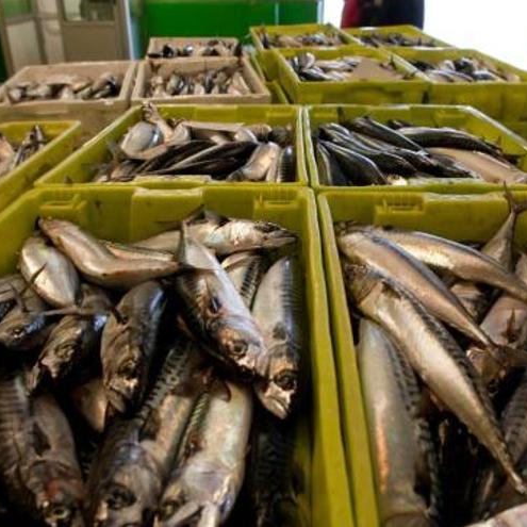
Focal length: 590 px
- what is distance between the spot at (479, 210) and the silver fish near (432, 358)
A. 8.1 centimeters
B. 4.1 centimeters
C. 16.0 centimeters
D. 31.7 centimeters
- D
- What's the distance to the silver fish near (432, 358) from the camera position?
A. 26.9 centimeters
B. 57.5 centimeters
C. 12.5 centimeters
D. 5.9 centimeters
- B
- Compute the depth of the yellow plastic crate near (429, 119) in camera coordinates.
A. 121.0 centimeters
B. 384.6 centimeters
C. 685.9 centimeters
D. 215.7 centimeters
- A
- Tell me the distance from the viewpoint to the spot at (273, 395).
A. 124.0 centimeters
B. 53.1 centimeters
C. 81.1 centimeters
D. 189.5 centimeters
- B
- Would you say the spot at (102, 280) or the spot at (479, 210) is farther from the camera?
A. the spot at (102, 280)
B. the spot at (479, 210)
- B
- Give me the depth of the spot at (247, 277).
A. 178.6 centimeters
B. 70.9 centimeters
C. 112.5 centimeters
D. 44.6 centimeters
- B
